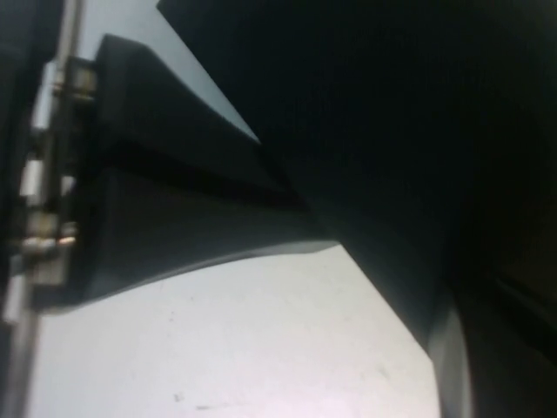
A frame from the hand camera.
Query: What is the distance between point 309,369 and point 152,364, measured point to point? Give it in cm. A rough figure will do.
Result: 8 centimeters
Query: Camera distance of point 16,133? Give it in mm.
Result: 102 millimeters
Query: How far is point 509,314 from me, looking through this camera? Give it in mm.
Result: 97 millimeters
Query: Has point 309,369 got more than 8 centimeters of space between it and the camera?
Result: yes
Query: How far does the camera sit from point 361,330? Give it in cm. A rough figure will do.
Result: 19 centimeters
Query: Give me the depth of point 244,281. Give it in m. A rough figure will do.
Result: 0.21 meters
